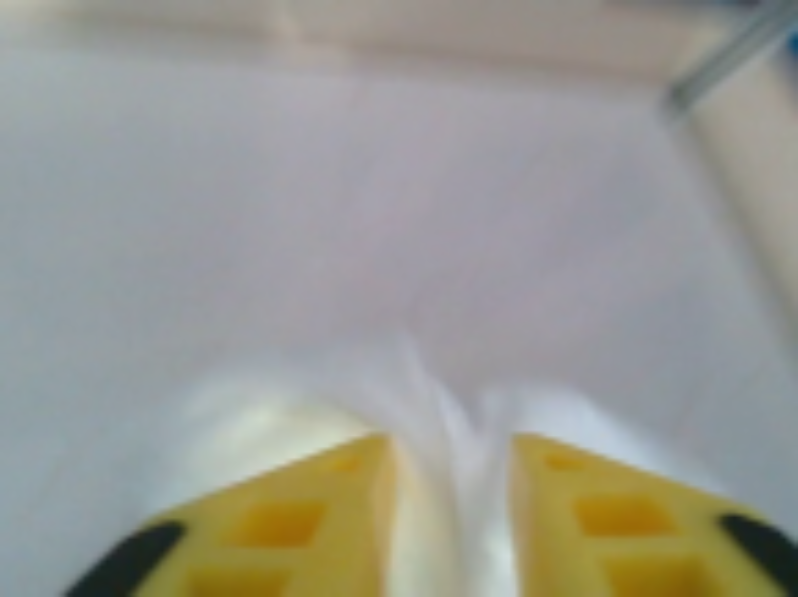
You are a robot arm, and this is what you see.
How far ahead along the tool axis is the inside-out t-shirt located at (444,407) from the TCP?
~24.8 cm

